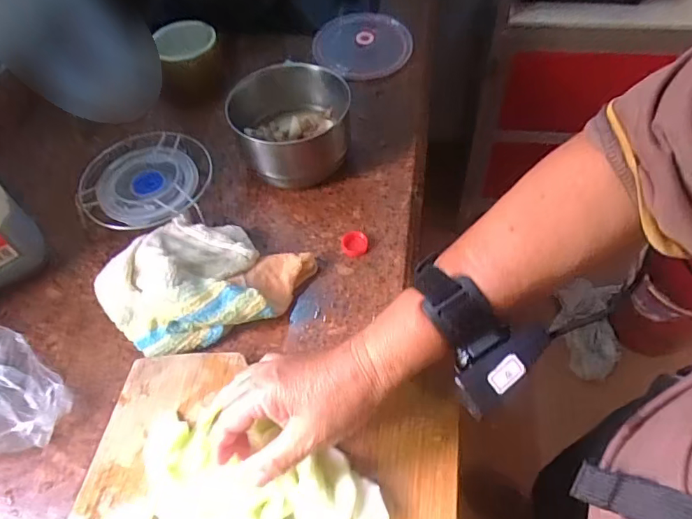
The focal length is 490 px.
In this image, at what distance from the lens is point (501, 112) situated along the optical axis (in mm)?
1118

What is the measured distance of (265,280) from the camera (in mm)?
503

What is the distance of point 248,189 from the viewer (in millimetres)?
606

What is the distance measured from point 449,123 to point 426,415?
90.5 centimetres

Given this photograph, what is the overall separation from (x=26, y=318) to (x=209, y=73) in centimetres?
36.9

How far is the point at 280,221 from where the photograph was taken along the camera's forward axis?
1.886 feet

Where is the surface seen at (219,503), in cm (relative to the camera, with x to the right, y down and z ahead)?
(-9.2, 17.9, 36.3)

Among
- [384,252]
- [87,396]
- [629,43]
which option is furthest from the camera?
[629,43]

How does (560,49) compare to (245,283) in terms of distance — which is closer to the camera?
(245,283)

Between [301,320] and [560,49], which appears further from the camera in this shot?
[560,49]

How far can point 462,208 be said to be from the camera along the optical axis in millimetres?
1360

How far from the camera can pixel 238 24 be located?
34.92 inches

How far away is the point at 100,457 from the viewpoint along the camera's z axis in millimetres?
411

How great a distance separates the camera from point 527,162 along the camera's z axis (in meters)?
1.17

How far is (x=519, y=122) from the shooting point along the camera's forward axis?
1128mm

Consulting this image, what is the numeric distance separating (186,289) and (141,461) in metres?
0.15

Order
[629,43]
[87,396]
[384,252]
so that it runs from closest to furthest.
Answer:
1. [87,396]
2. [384,252]
3. [629,43]

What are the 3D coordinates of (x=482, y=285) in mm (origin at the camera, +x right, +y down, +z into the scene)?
(86, 17, 313)

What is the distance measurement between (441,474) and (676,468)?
0.538ft

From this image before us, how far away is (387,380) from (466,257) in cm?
9.5

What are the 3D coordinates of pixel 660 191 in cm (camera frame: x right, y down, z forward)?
(17.1, -3.7, 26.8)

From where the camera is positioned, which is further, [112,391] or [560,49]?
[560,49]

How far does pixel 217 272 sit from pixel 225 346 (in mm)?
74
